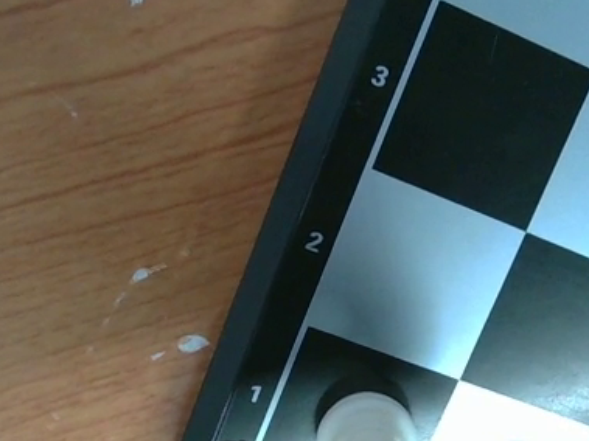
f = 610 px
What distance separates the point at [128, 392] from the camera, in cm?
It's about 13.4 centimetres away.
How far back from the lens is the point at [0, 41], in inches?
It's about 4.9 inches away.
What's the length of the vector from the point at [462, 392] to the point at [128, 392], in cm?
Around 7.1 centimetres, point to point.
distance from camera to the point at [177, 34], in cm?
Roughly 12.3 centimetres from the viewpoint.
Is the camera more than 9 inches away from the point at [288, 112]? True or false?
False
